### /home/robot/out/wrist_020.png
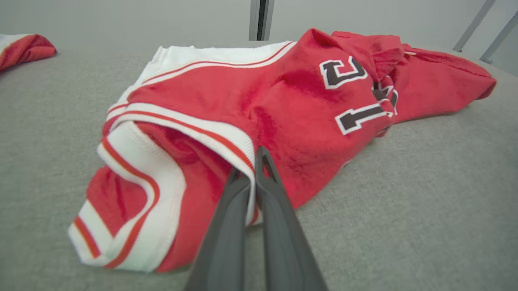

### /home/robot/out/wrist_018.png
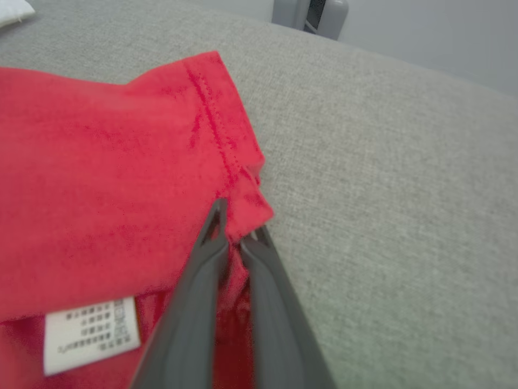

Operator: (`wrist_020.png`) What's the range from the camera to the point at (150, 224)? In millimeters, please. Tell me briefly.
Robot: 94 mm from the camera.
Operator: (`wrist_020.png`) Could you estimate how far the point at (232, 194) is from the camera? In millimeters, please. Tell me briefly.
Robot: Looks like 77 mm.
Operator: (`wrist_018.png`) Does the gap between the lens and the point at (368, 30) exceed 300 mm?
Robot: yes
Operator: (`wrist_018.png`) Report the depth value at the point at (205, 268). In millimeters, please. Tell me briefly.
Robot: 77 mm from the camera.
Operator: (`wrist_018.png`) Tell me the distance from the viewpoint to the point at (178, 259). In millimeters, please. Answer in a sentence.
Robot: The depth is 95 mm.
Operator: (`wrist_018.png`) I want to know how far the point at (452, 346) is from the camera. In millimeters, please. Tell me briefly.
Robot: Depth: 95 mm.
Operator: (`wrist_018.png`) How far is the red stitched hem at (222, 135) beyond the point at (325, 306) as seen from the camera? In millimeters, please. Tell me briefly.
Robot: Around 33 mm, I think.
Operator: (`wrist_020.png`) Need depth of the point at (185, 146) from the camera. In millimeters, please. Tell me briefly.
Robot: 113 mm, roughly.
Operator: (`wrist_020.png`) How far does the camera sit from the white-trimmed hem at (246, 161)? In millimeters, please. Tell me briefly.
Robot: Maybe 93 mm.
